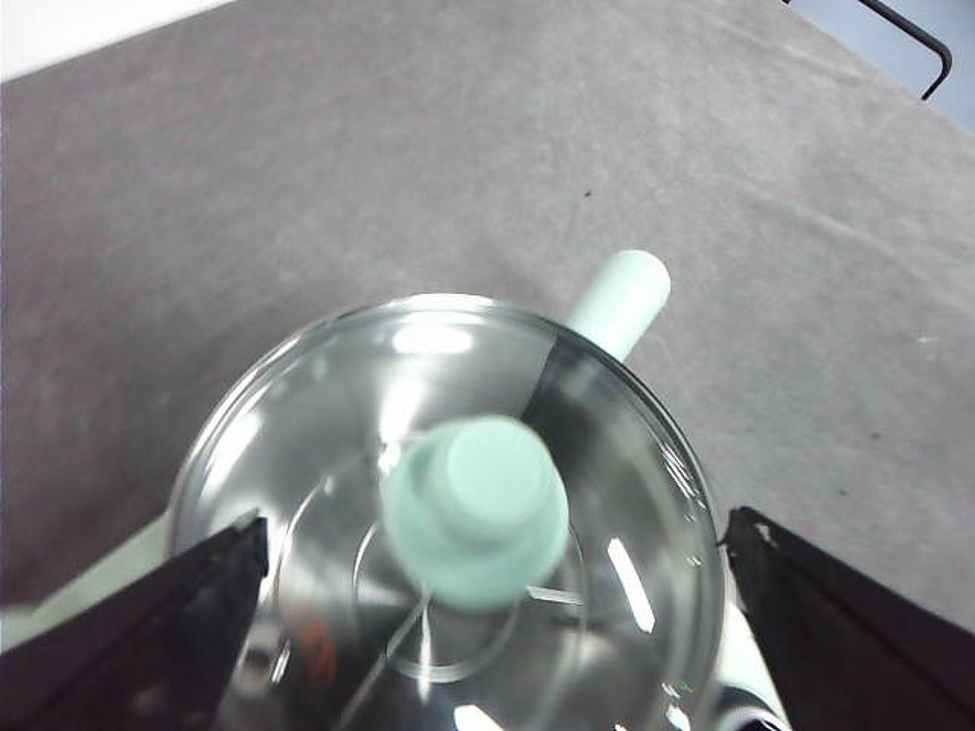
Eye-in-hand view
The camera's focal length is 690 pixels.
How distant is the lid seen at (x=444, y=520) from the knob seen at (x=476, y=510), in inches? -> ~0.4 in
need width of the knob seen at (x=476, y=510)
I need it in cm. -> Something like 4.7 cm.
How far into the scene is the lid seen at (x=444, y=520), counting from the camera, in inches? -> The depth is 6.6 in.
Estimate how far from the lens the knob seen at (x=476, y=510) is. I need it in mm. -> The camera is 161 mm from the knob seen at (x=476, y=510).
